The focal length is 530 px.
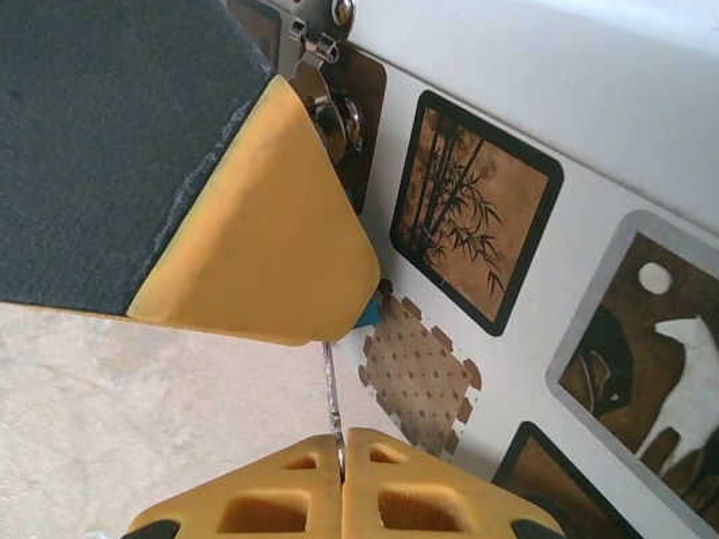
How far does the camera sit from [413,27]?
0.08 metres

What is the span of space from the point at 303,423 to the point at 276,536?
0.15m

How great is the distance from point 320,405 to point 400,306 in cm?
12.5

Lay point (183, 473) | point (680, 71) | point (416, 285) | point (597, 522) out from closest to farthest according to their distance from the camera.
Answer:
point (680, 71) → point (597, 522) → point (416, 285) → point (183, 473)

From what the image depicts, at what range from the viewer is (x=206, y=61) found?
0.213 ft

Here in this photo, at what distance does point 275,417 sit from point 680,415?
17.8 centimetres

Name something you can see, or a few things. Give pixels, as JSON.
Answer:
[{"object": "thin silvery metal key", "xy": [331, 392]}]

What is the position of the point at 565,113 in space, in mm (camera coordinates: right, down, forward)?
(23, -17, 60)

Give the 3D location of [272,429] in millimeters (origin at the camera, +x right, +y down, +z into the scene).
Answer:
(-35, 64, 212)

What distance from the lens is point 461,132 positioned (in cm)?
7.5

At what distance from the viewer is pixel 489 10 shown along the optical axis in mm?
65

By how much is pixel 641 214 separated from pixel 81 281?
0.199 feet

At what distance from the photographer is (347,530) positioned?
0.206ft

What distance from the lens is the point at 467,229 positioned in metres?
0.08

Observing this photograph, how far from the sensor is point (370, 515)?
0.07 meters

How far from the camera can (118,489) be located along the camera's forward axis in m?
0.21

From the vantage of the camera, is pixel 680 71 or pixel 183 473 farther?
pixel 183 473

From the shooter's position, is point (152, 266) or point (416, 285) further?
point (416, 285)
